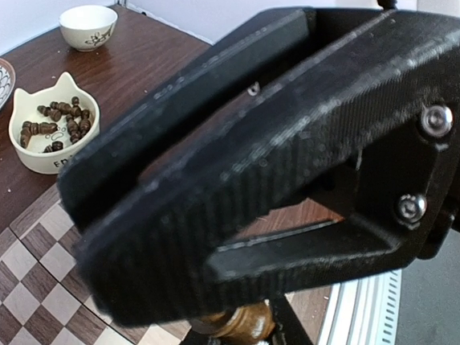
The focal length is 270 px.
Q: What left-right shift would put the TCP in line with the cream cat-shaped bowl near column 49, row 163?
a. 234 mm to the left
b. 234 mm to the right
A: a. 234 mm to the left
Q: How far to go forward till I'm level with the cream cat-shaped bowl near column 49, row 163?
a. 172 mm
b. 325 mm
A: a. 172 mm
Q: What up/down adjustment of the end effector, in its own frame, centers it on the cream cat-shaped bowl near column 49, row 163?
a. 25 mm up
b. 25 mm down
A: b. 25 mm down
